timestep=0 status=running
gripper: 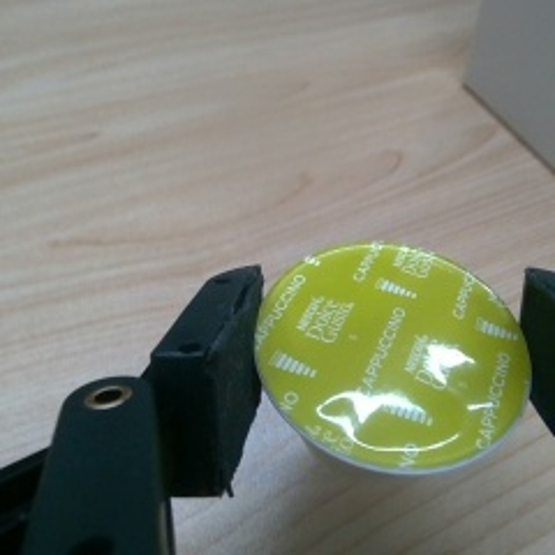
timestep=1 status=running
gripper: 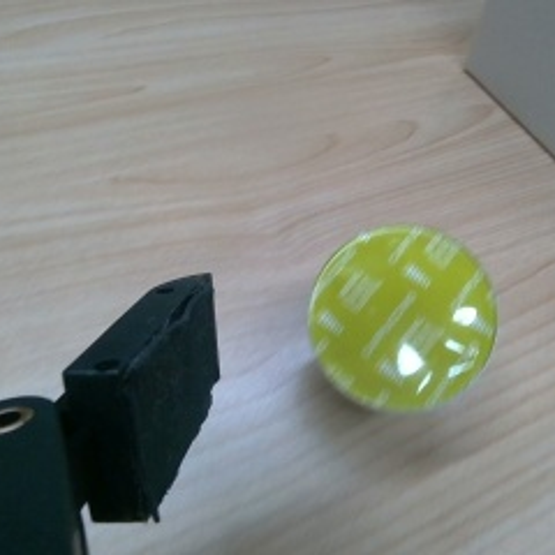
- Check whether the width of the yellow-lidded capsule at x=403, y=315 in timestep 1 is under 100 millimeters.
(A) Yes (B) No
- (A)
